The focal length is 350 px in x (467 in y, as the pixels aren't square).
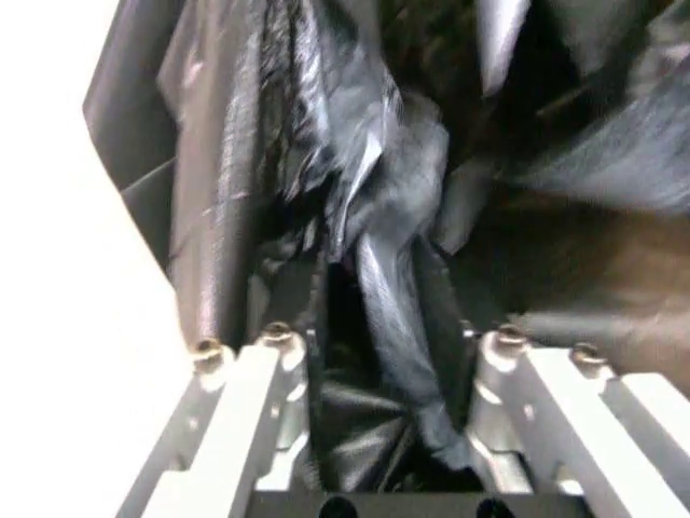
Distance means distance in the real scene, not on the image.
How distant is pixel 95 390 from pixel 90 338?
0.106 feet

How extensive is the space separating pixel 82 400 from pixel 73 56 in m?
0.163

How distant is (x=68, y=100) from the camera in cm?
16.7

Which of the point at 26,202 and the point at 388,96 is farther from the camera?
the point at 26,202

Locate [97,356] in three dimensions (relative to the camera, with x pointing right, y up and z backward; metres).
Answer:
(-0.157, -0.046, -0.220)

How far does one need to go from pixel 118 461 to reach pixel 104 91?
0.203 metres

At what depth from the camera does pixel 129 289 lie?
0.688 ft

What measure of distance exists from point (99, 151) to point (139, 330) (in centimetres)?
9.0

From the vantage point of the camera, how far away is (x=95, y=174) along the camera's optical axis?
18.1 cm

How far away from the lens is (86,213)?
18.7 centimetres

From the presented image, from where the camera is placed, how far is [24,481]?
239 mm

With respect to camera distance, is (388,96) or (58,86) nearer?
(388,96)

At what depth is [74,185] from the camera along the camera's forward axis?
0.181 meters

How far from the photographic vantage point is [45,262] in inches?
7.50

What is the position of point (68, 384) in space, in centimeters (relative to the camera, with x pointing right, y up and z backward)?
(-17.7, -6.0, -22.1)

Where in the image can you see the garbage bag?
[383,270]

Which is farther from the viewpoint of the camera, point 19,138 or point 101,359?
point 101,359

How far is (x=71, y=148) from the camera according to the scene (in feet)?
0.572
